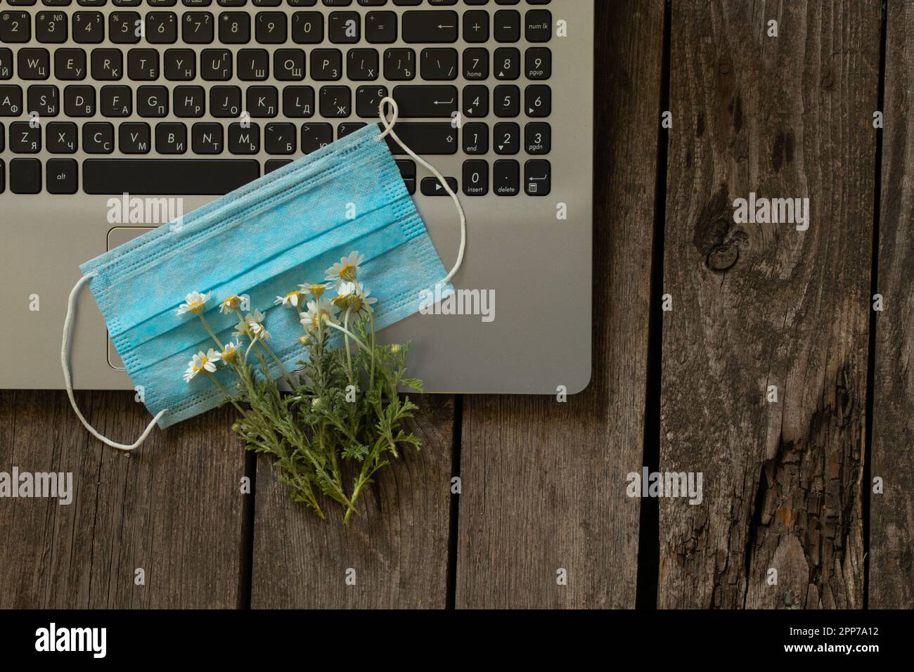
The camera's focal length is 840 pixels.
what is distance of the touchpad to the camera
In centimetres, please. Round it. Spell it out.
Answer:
forty-three centimetres
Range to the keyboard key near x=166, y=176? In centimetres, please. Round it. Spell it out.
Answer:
forty-three centimetres
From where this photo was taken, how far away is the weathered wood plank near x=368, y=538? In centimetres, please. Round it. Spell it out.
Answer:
forty-five centimetres
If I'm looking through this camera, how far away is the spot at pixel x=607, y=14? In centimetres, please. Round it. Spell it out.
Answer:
forty-six centimetres
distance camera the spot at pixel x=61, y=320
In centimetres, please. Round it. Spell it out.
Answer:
forty-three centimetres
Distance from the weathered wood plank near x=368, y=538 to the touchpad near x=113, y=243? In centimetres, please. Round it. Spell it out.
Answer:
twenty centimetres
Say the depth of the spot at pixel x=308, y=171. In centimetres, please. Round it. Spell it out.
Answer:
forty-three centimetres
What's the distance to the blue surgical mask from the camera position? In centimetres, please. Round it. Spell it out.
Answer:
forty-three centimetres
